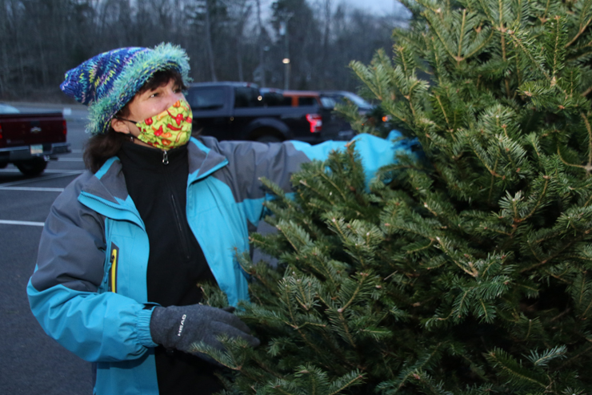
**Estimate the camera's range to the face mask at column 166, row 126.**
About 1.36 m from the camera.

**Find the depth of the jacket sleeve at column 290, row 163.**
About 1.44 m from the camera.

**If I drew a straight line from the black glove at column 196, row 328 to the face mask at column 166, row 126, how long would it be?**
0.52 m or so.

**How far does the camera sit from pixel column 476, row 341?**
It's roughly 1.01 m from the lens.

